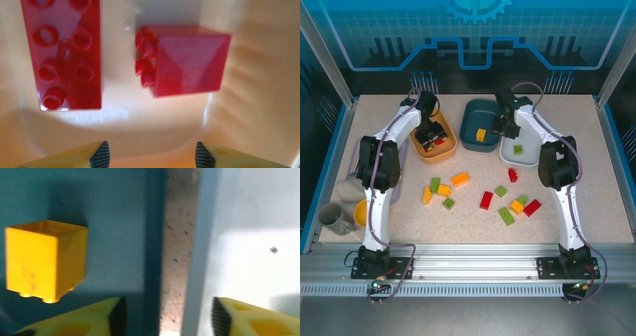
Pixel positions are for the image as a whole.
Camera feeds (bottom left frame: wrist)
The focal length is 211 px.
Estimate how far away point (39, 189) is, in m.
0.142
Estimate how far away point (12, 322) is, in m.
0.162
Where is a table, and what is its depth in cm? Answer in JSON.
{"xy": [178, 206], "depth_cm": 12.7}
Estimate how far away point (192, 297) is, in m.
0.134
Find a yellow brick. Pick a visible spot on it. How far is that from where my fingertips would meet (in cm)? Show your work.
Where the fingertips would meet: at (168, 307), depth ≈ 9.3 cm
Yellow brick: at (44, 260), depth ≈ 11.5 cm
Forward = object depth − fingertip depth = 11.5 − 9.3 = 2.2 cm
Right of the fingertips ≈ -6.8 cm
Down from the fingertips ≈ -1.8 cm
Distance = √(forward² + right² + down²) = √(2.2² + (-6.8)² + (-1.8)²) = 7.4 cm
